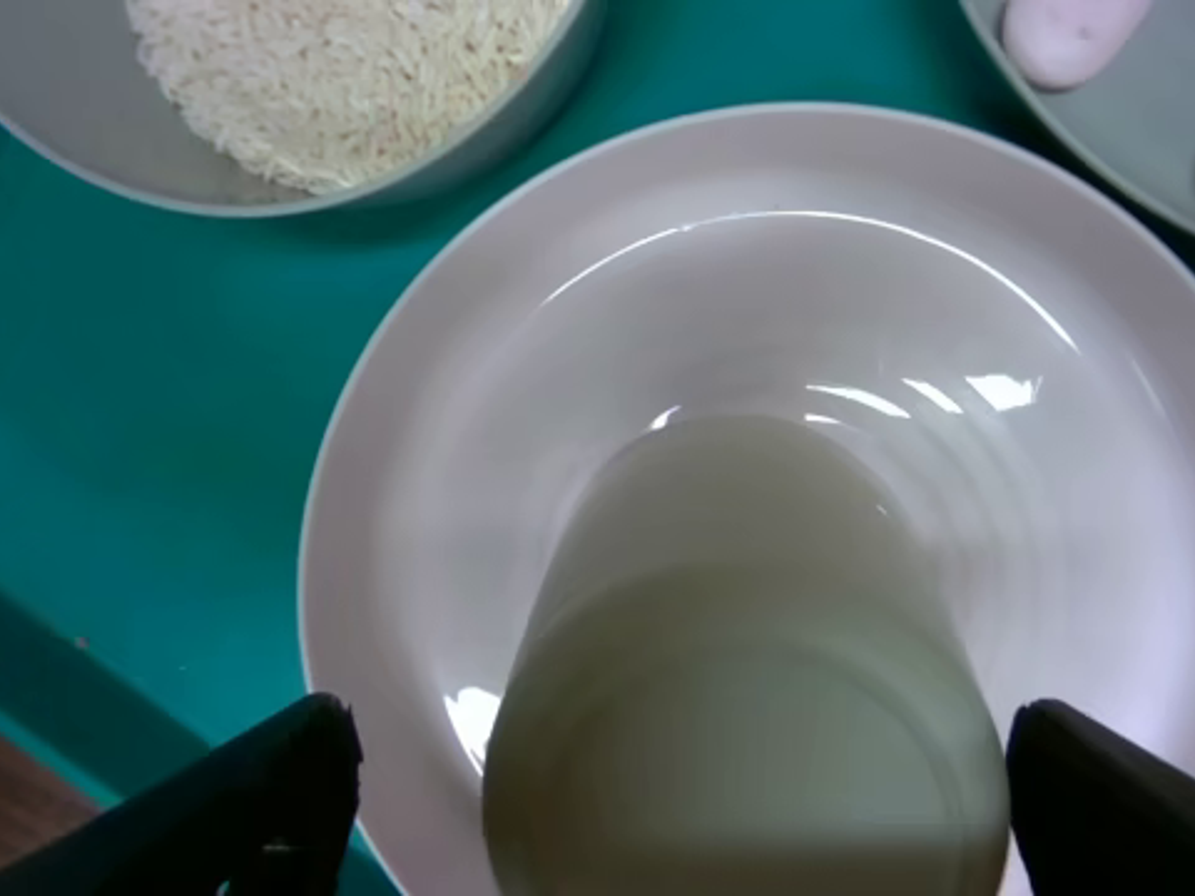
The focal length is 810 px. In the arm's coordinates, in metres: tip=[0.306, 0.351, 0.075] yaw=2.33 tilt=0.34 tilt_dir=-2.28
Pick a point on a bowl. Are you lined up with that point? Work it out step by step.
Bowl: pixel (43, 60)
Going straight down, the gripper lands at: (677, 740)
Gap right in the image ≈ -0.110 m
Gap up in the image ≈ 0.095 m
Image right, in the arm's axes = (cos(yaw), sin(yaw)) = (cos(2.33), sin(2.33)) = (-0.688, 0.725)
Image up, in the arm's axes = (-sin(yaw), cos(yaw)) = (-0.725, -0.688)
Move = gap right · image right + gap up · image up = -0.110 · (-0.688, 0.725) + 0.095 · (-0.725, -0.688) = (0.007, -0.145) m
Target = tip + move = (0.306, 0.351) + (0.007, -0.145) = (0.313, 0.206) m
Distance to move = √(0.007² + (-0.145)²) = 0.145 m
Lined up (within 0.02 m)? 0.145 ≥ 0.02, so no
